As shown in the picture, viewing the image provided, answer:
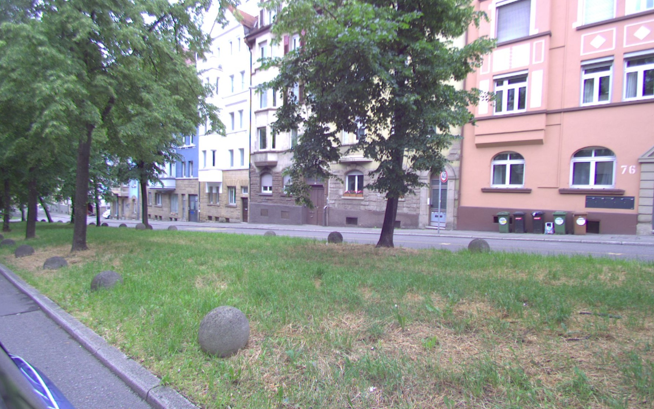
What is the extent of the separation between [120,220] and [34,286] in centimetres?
5077

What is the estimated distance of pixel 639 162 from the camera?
43.8ft

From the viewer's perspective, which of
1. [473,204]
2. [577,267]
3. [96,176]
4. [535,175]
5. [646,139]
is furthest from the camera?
[96,176]

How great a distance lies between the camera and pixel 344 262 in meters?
7.32

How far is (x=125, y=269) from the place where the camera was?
7.67 metres

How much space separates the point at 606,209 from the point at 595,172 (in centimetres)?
150

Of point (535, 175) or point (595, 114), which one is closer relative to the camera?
point (595, 114)

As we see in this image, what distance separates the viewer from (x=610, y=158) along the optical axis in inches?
556

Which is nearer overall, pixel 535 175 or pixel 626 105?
pixel 626 105

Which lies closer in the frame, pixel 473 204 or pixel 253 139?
pixel 473 204

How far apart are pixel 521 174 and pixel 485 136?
2366mm

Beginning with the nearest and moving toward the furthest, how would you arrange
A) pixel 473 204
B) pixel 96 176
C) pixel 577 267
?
pixel 577 267, pixel 473 204, pixel 96 176

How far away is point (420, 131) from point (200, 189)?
31388mm

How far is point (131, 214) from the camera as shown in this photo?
160 ft

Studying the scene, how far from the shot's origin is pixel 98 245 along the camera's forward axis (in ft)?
41.1

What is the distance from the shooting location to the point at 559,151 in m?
15.1

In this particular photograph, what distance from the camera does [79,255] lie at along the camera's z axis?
33.9 ft

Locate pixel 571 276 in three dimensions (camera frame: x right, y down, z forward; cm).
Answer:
(366, 105, 536)

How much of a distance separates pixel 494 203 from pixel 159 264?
14.7 meters

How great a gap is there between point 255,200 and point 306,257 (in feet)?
73.2

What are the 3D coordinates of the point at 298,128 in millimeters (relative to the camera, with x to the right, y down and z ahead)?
(-649, -1681, 8222)

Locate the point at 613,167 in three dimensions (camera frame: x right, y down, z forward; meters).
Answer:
(11.46, -1.44, 14.34)

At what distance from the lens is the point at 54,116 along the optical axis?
7.13m
